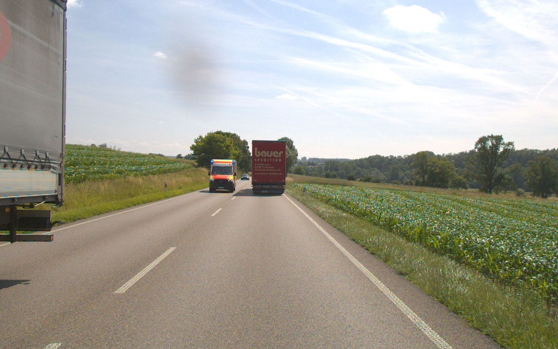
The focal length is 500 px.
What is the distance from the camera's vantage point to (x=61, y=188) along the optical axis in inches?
294

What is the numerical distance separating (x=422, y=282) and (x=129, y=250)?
591 centimetres

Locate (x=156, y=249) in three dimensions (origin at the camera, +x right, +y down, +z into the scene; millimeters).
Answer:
(-2480, 1455, 10215)

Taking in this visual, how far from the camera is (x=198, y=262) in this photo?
8710mm

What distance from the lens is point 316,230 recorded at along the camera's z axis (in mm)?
13826

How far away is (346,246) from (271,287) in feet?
14.5

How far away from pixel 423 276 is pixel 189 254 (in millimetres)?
4465

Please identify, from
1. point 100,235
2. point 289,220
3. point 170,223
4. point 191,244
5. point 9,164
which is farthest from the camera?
point 289,220

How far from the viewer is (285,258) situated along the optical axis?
30.5 feet

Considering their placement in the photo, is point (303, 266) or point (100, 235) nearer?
point (303, 266)

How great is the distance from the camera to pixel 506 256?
39.3 feet

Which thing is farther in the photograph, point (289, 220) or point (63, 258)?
point (289, 220)

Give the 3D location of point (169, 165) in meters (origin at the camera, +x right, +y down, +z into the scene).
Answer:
(-15.79, -1.31, 72.54)

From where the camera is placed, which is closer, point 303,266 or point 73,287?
point 73,287

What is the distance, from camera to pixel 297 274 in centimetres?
772

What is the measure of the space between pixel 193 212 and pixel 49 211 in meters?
11.7

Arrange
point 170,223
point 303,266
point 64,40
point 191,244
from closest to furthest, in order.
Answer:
point 64,40
point 303,266
point 191,244
point 170,223

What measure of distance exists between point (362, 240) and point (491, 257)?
3.95m

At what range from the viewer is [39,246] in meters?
10.5

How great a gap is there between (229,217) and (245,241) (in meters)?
6.33

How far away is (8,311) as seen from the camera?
5640 mm

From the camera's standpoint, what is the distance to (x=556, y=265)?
1016 centimetres

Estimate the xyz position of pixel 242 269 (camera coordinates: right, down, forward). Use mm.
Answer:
(-582, 1463, 8091)
